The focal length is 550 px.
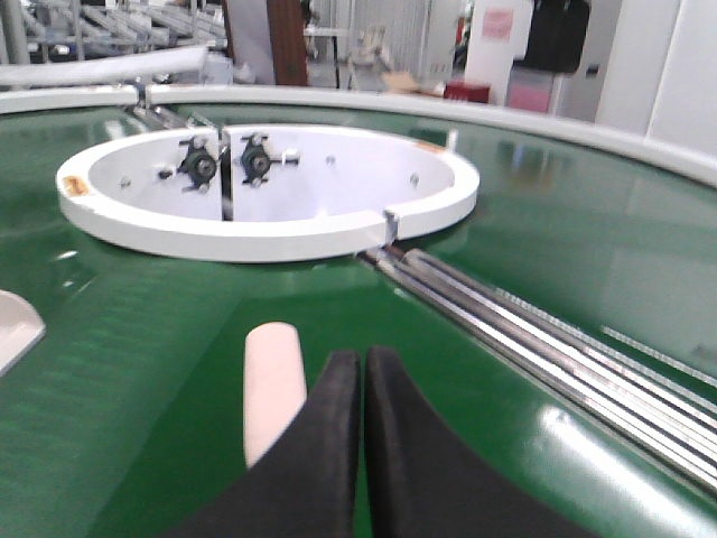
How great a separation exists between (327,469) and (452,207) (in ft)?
2.358

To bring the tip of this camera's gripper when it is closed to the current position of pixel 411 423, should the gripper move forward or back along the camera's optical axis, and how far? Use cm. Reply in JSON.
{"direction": "back", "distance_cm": 3.4}

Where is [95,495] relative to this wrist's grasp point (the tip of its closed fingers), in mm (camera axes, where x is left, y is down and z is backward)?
(162, 121, -221)

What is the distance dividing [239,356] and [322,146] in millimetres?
751

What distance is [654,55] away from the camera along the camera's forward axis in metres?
3.266

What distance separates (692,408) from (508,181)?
0.660 meters

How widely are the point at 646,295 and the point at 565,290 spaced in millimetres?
94

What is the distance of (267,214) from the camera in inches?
46.99

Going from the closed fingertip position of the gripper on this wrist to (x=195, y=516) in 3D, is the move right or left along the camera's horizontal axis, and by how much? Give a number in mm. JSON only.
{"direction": "left", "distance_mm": 18}

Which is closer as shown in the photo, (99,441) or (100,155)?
(99,441)

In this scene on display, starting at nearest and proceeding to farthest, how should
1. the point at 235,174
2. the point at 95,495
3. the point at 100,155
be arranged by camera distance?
the point at 95,495, the point at 100,155, the point at 235,174

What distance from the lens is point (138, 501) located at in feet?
1.117

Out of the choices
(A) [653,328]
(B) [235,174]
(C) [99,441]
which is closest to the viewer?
(C) [99,441]

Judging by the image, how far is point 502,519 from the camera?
0.199ft

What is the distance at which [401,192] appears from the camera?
3.618ft

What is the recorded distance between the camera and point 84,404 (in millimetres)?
415

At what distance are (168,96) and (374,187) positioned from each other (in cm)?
73.3

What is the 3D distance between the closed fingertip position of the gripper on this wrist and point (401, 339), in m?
0.408

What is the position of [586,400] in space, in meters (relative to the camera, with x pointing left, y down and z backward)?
(-0.184, 0.123, -0.453)

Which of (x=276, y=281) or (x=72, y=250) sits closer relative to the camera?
(x=276, y=281)

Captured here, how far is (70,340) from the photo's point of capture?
48.9cm

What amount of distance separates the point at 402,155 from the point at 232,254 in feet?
1.820

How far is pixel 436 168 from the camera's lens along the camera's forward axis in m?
1.011

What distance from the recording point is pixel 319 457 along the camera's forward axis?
76 mm

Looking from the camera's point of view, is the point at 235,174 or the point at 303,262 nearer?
the point at 303,262

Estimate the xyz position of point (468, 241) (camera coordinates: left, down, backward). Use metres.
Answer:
(-0.152, -0.011, -0.765)

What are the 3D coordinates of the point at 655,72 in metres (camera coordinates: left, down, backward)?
(-1.742, -1.044, -3.284)
